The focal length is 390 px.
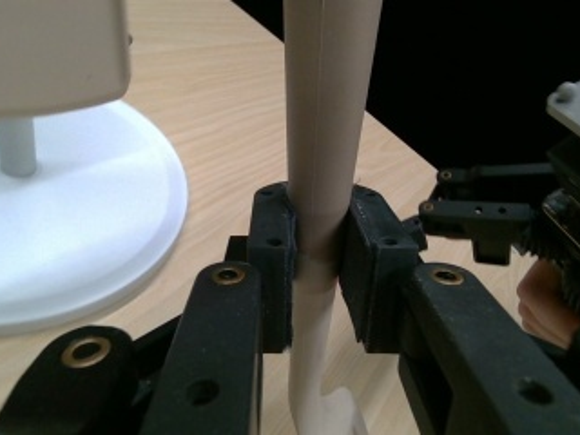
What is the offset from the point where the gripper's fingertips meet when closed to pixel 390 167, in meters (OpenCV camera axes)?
(0.109, -0.061, 0.352)

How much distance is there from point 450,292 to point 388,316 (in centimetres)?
1.9

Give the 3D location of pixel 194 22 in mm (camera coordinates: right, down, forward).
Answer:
(-120, -246, 493)

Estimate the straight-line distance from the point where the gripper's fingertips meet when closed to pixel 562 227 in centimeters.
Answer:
12.3

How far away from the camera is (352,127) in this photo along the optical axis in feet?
0.265

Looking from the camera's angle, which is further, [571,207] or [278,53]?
[278,53]

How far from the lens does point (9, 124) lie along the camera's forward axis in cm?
21.2

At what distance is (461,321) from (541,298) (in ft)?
0.563

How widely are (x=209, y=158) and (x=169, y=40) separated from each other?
19.0cm

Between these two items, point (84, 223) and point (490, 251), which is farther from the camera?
point (84, 223)

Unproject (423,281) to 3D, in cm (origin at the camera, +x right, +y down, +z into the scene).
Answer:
(2.5, 1.2, 7.4)

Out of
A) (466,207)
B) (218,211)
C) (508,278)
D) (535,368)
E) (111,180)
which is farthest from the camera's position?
(508,278)

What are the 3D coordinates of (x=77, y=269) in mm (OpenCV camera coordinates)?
(-118, 29, 216)

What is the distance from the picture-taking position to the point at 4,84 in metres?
0.150

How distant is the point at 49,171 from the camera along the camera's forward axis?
0.817 feet

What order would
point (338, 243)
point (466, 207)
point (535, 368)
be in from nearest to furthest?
1. point (535, 368)
2. point (338, 243)
3. point (466, 207)

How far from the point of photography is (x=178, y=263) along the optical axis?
10.11 inches

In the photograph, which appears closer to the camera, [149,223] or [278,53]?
[149,223]

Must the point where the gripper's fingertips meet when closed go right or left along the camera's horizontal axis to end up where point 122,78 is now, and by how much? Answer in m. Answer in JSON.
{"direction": "left", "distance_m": 0.086}

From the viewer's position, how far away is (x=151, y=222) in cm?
25.7

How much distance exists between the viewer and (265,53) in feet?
1.706

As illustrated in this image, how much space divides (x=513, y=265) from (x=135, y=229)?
39.8 cm

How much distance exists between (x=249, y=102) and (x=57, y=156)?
0.216 meters

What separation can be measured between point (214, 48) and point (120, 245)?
0.321 m

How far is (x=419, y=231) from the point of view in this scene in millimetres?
200

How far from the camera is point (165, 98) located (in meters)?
0.365

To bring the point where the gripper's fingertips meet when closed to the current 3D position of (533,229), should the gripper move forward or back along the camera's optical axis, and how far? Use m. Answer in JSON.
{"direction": "forward", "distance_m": 0.067}
